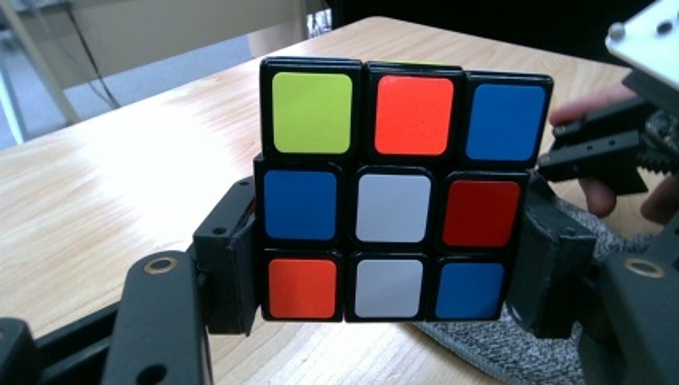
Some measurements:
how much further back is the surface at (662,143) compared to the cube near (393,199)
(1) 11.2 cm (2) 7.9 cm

(2) 7.9 cm

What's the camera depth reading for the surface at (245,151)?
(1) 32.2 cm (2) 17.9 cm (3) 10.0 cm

(1) 32.2 cm

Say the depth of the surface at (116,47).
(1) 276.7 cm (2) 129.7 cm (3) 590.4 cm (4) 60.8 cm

(2) 129.7 cm

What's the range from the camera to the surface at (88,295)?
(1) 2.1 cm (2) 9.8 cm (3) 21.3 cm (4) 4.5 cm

(3) 21.3 cm

